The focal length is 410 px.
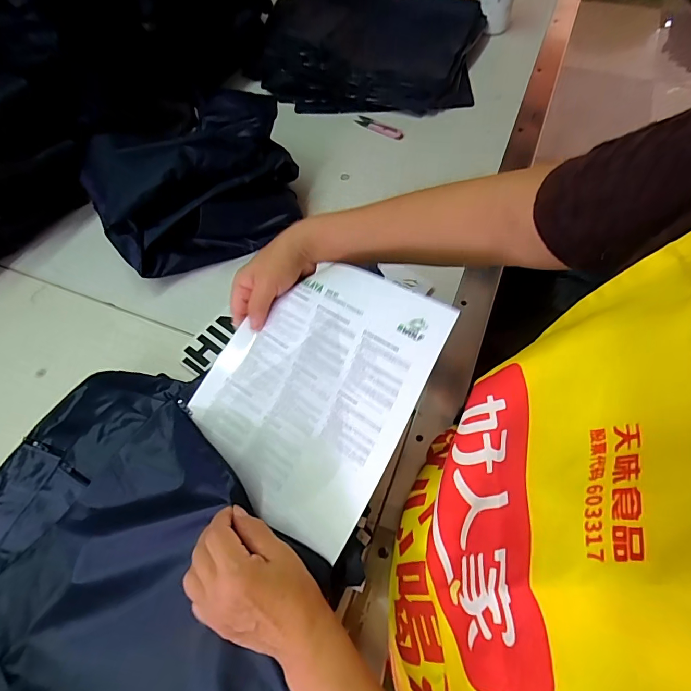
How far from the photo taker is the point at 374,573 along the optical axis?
42.2 centimetres

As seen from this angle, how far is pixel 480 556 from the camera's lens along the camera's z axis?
21.7 centimetres

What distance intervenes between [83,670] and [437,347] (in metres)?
0.393

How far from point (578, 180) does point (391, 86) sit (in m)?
0.594

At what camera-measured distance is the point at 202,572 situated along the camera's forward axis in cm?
30.8

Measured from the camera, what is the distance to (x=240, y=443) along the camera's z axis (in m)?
0.399

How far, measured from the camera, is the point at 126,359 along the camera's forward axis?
1.795 ft

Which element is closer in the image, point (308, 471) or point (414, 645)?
point (414, 645)

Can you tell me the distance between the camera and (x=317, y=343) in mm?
385

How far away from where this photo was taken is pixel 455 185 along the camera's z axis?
37.3 cm

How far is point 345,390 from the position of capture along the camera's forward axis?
0.363 metres

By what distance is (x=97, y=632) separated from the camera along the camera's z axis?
351mm

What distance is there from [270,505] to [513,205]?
1.101 ft

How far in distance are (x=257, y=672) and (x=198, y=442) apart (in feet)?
0.632

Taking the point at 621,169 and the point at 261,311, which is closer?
the point at 621,169

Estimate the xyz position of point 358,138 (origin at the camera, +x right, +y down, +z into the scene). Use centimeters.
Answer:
(2.4, -36.9, 73.3)

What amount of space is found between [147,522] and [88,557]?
2.55 inches

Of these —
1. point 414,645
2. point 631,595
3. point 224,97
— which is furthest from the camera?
point 224,97

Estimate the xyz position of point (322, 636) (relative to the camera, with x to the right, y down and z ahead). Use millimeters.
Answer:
(-16, 204, 289)

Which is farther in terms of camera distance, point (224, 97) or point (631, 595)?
point (224, 97)

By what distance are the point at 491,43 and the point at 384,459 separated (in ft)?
3.108

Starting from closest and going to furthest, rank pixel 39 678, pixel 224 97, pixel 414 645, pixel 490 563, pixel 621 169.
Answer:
pixel 490 563 → pixel 621 169 → pixel 414 645 → pixel 39 678 → pixel 224 97

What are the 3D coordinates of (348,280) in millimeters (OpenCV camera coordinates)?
(3, -59, 373)
